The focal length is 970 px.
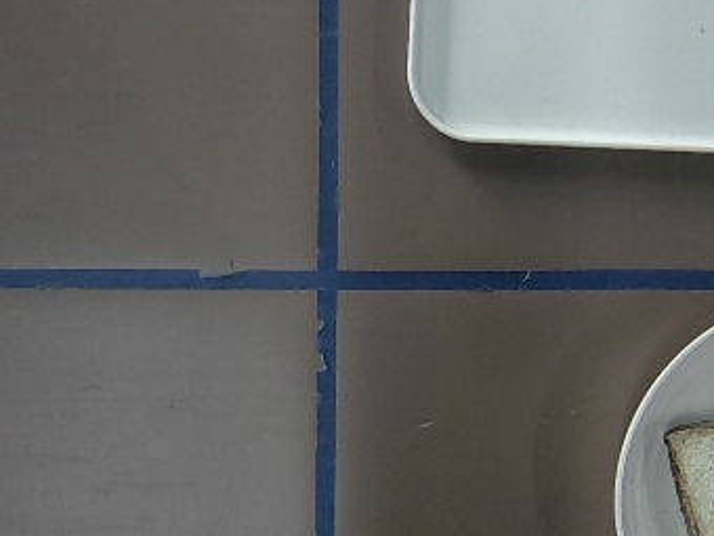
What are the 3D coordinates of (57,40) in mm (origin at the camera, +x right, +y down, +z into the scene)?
(-147, -111, 485)

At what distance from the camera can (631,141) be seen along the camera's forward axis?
48.9 centimetres

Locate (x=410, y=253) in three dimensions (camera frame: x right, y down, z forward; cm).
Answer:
(2.7, -0.7, 49.2)

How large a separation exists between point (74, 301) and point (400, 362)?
16.7 centimetres

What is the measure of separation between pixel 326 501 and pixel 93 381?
0.437 ft

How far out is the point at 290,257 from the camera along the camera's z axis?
49.0 cm

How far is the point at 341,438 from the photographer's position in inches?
19.37

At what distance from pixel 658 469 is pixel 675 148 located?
160mm

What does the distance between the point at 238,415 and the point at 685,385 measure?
223 mm

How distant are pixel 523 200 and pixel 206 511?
0.23 m

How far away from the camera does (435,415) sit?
19.43 inches

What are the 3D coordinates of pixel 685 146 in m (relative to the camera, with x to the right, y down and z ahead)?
(0.161, -0.059, 0.487)

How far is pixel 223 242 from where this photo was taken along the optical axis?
0.49 meters

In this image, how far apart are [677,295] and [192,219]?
248mm

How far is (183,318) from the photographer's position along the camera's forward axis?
0.49m

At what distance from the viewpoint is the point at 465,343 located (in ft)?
1.62

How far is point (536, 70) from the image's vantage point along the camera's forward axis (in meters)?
0.49

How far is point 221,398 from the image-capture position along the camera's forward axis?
49.0 centimetres
